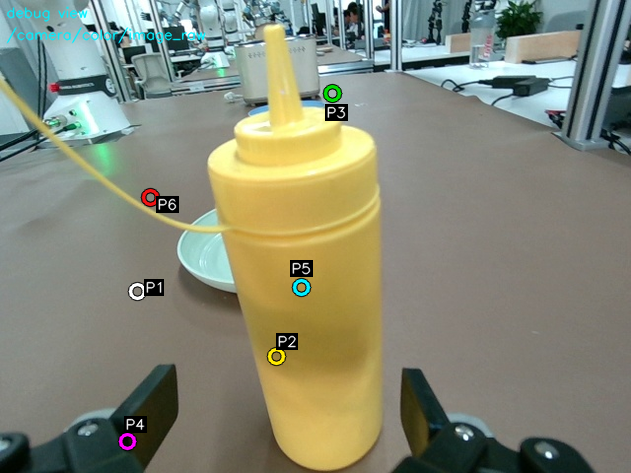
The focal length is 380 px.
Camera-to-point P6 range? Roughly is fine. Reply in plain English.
In this image, the depth of point P6 is roughly 0.58 meters.
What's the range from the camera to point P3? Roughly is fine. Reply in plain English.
Point P3 sits 1.28 meters from the camera.
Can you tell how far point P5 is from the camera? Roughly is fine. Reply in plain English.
Relative to the camera, point P5 sits at a depth of 0.14 meters.
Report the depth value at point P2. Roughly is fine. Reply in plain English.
Looking through the camera, point P2 is about 0.16 meters away.
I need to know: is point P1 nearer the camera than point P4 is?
No
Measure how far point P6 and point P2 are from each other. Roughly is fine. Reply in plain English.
The direct distance between point P6 and point P2 works out to 0.50 meters.
